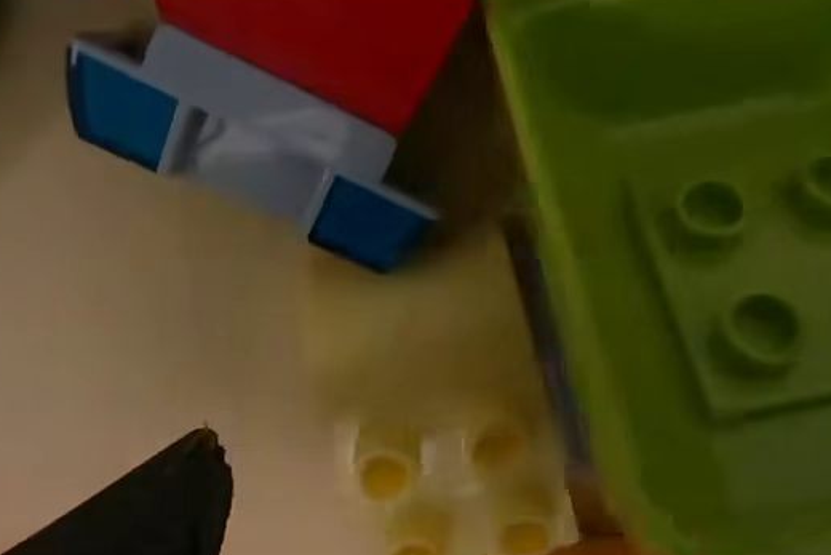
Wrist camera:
What distance separates the pale yellow block near (x=437, y=467) from the camera?
(a) 2 inches
(b) 4 inches
(c) 7 inches
(d) 1 inch
b
In the image seen by the wrist camera, must the arm shift upward or downward to aim at the green block near (x=758, y=235)?
(a) down
(b) up
b
